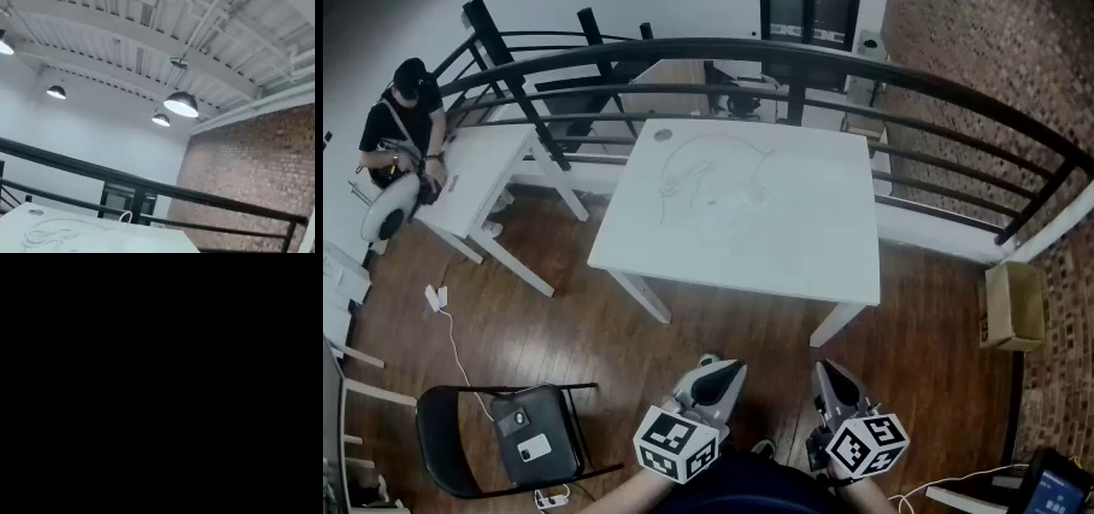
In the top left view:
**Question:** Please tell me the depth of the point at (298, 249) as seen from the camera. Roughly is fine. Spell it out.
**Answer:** One hundred centimetres

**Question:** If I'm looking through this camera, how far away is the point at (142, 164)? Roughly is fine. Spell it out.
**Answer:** Five hundred fifty-four centimetres

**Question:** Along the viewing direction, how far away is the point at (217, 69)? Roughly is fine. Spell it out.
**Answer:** Two hundred eighty-six centimetres

